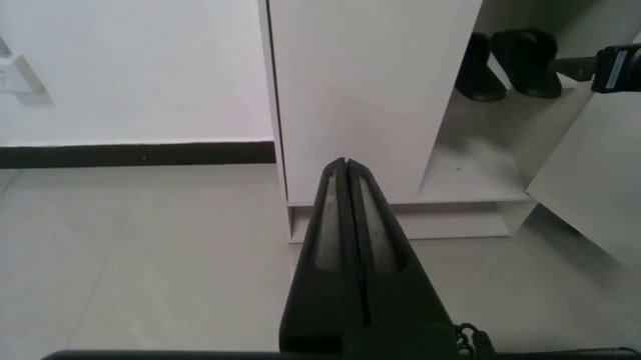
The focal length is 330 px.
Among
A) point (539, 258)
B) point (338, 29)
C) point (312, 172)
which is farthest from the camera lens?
point (539, 258)

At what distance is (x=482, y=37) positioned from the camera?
1.427 feet

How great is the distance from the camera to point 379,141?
410 mm

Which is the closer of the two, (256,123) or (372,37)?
(372,37)

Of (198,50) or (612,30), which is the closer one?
(612,30)

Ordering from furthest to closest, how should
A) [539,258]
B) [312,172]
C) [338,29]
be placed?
[539,258] → [312,172] → [338,29]

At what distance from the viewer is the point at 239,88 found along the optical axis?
1.927 feet

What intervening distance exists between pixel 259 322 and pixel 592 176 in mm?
504

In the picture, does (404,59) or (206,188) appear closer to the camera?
(404,59)

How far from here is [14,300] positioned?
508 millimetres

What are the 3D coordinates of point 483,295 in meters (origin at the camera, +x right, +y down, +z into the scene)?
(0.271, 0.183, 0.526)

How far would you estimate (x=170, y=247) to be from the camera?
569 mm

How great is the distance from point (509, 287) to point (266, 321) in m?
0.403

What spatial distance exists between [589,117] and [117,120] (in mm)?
760

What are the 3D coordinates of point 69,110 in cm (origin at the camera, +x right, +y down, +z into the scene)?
(-46.8, -13.9, 60.0)

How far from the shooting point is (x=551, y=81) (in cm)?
39.2

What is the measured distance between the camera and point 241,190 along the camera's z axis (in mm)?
649

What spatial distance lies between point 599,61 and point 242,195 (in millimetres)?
553

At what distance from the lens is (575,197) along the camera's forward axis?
0.445 m

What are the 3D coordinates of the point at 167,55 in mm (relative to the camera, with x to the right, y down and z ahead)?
(-253, -217, 540)

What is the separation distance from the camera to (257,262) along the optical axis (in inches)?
21.82

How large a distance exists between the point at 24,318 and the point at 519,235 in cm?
84.2

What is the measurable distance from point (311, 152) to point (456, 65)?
0.192 metres
